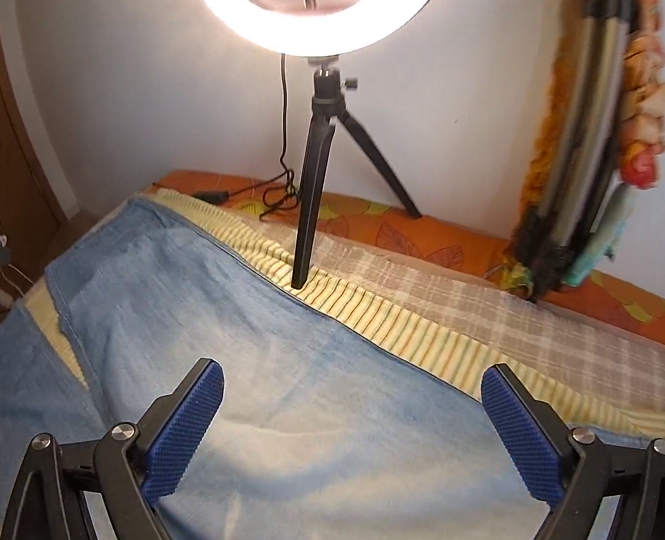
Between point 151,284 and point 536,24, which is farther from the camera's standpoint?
point 151,284

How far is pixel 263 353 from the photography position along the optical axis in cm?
24.9

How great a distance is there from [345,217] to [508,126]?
23.0 cm

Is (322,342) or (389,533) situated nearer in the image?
(389,533)

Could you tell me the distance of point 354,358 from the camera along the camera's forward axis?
24.2 cm

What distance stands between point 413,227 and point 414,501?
0.312m

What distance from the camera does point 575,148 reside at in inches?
7.97

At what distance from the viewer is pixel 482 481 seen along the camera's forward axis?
168mm

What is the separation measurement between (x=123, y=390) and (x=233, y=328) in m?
0.118

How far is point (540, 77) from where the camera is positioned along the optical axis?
0.767ft

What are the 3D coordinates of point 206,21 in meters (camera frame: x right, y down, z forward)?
(-0.187, -0.360, 0.352)

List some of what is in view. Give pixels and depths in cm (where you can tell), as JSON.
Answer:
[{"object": "lit ring light", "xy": [320, 0]}, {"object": "small black tripod", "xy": [312, 176], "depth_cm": 30.2}]

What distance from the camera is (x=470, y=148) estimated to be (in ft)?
1.091

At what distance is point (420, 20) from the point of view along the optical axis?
0.843 feet

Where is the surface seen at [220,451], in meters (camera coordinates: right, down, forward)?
(-0.078, 0.122, 0.191)

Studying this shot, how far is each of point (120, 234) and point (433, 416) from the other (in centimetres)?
45.2

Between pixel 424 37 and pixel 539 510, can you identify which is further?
pixel 424 37

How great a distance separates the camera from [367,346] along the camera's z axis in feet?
0.816
